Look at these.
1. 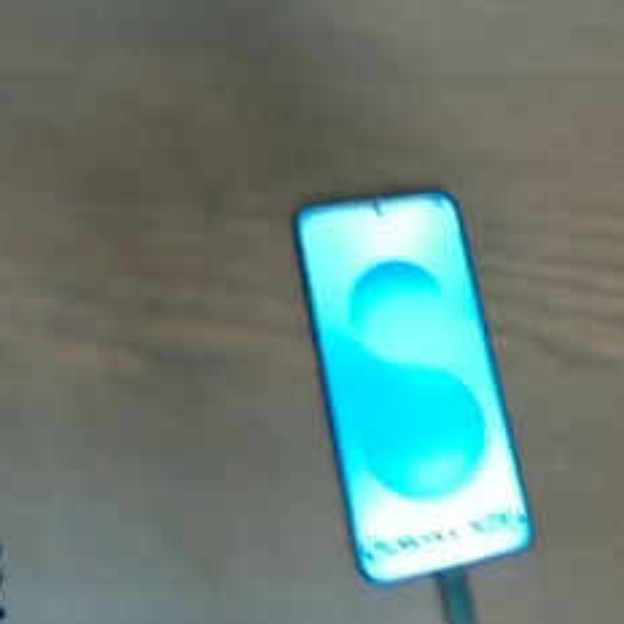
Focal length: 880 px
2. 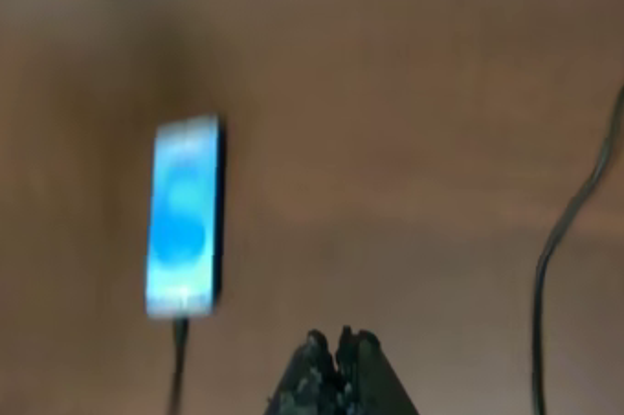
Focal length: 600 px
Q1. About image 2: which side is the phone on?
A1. left

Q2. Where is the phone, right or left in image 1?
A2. right

